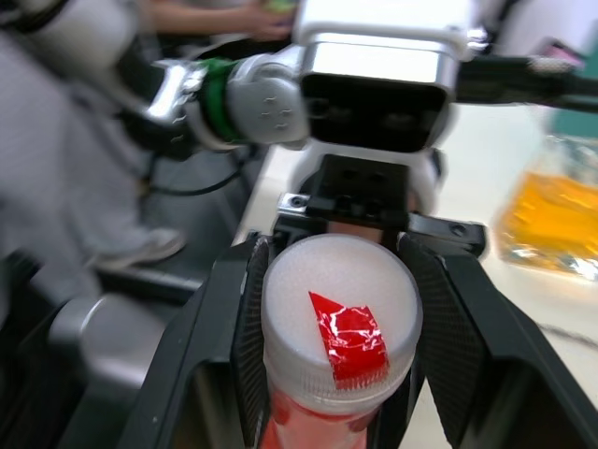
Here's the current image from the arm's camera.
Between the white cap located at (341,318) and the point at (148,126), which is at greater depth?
The point at (148,126)

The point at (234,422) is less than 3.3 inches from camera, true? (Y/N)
Y

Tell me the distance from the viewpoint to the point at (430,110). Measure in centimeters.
10.2 centimeters

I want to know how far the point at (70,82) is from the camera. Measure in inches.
9.5 inches

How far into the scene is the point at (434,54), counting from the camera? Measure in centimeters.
9.0 centimeters

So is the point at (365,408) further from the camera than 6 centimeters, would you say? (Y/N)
Y

